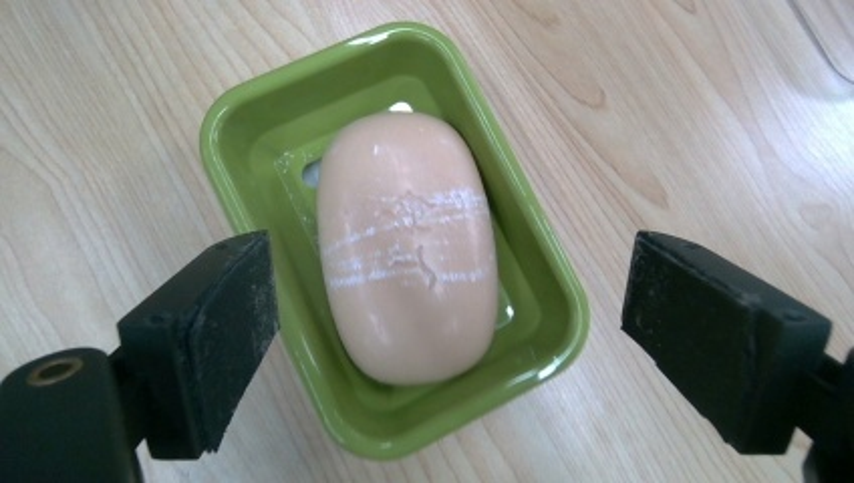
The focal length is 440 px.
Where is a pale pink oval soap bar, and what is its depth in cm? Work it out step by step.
Location: (407, 244)
Opposite edges: (390, 112), (423, 380)
Span in the image = √((423 - 390)² + (380 - 112)²) = 270 px
Real span ≈ 8.8 cm
Distance from the camera = focal length · real span / span in the image = 440 · 8.8 / 270 = 14.3 cm
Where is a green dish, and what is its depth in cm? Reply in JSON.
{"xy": [395, 69], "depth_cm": 16.6}
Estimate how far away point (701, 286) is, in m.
0.075
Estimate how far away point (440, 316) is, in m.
0.134
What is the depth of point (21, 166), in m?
0.167
